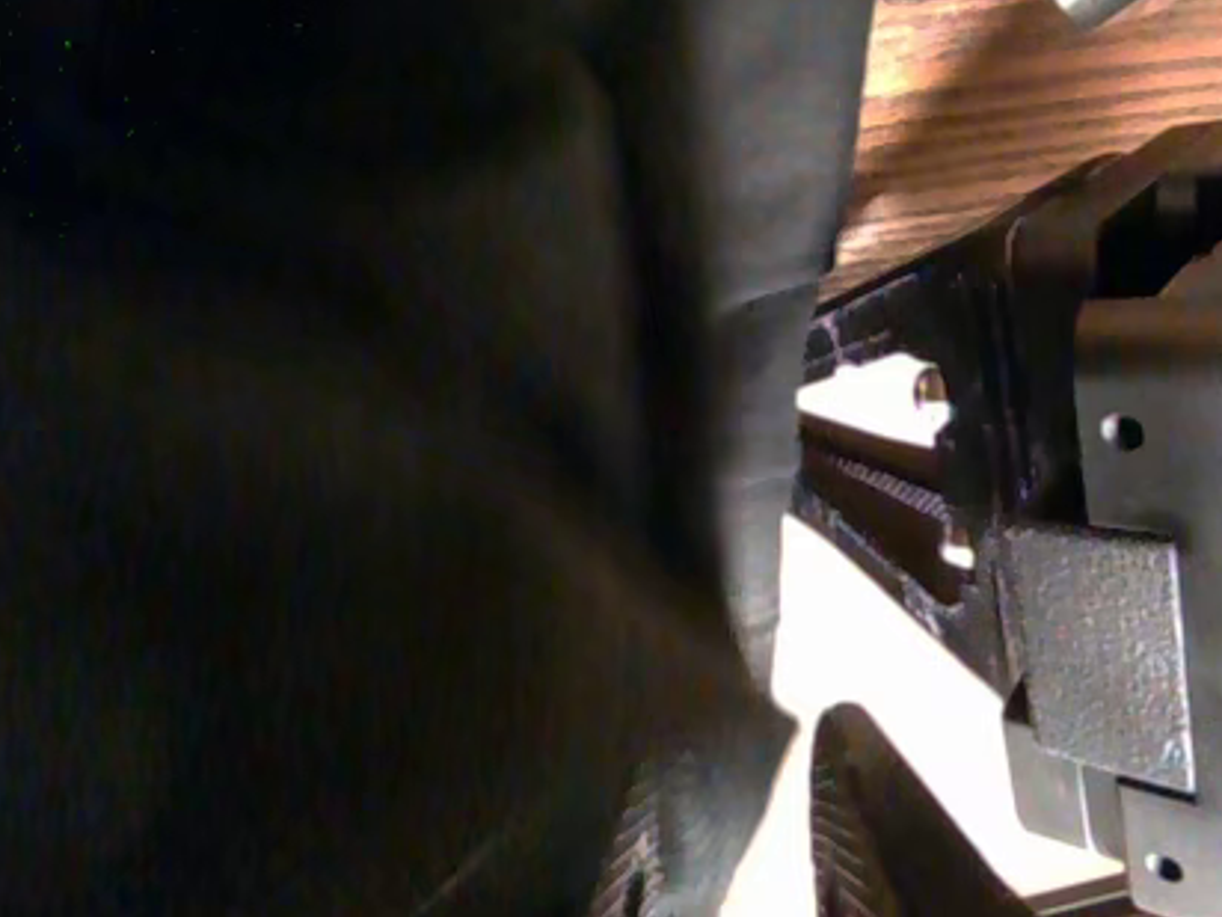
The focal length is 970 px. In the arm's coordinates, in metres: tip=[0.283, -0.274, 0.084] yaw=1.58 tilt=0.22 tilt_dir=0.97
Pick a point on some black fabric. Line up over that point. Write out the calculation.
Black fabric: pixel (321, 161)
Where the gripper would land: (655, 341)
Offset right in the image ≈ -0.046 m
Offset up in the image ≈ 0.033 m
Image right, in the arm's axes = (cos(yaw), sin(yaw)) = (cos(1.58), sin(1.58)) = (-0.009, 1.000)
Image up, in the arm's axes = (-sin(yaw), cos(yaw)) = (-1.000, -0.009)
Move = offset right × image right + offset up × image up = -0.046 × (-0.009, 1.000) + 0.033 × (-1.000, -0.009) = (-0.033, -0.046) m
Target = tip + move = (0.283, -0.274) + (-0.033, -0.046) = (0.250, -0.320) m
Length of the move = √((-0.033)² + (-0.046)²) = 0.057 m
Lined up to begin with (within 0.02 m)? 0.057 ≥ 0.02, so no
